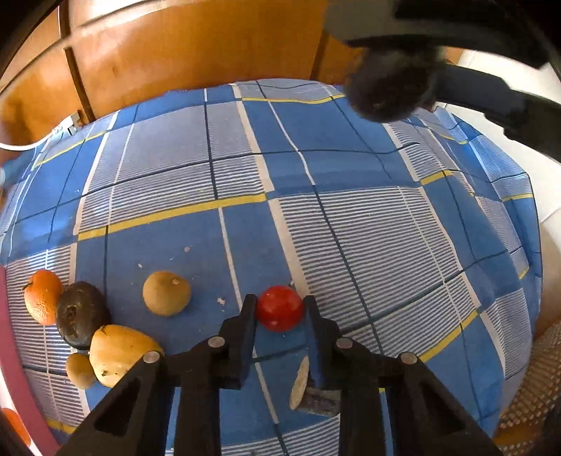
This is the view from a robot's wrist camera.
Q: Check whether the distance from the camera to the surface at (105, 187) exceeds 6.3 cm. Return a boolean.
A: true
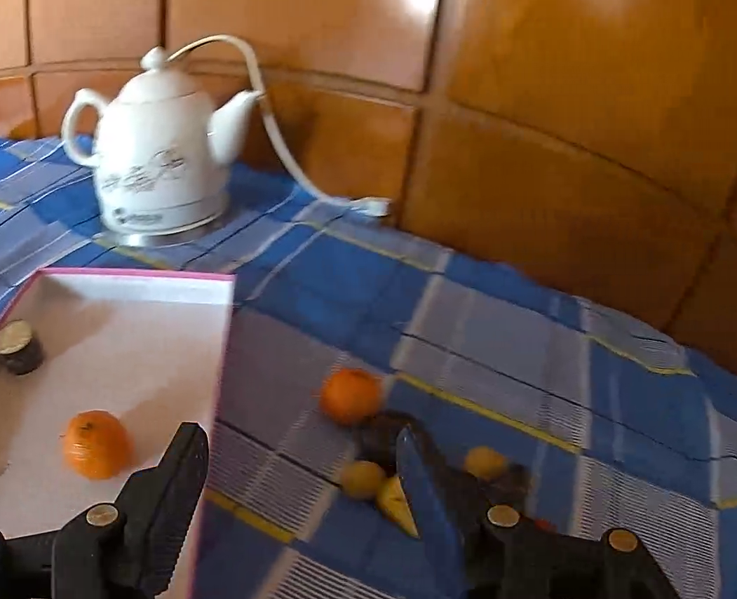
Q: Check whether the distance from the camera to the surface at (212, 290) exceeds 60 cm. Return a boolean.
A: false
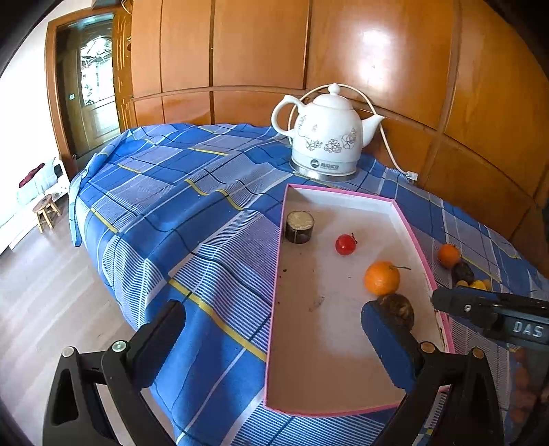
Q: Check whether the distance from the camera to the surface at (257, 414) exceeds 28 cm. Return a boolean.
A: false
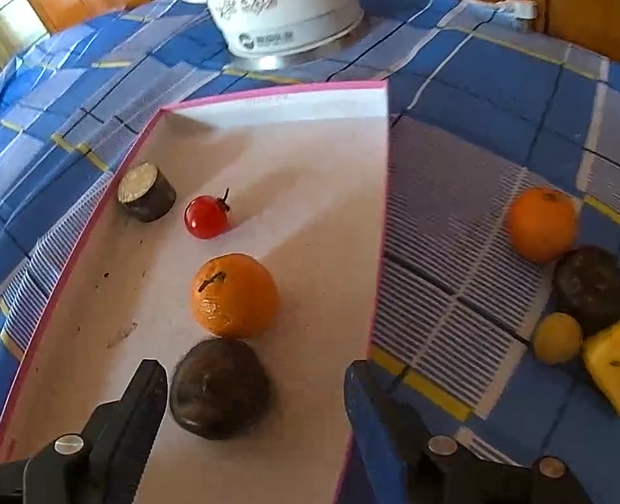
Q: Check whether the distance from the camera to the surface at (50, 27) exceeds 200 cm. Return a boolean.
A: false
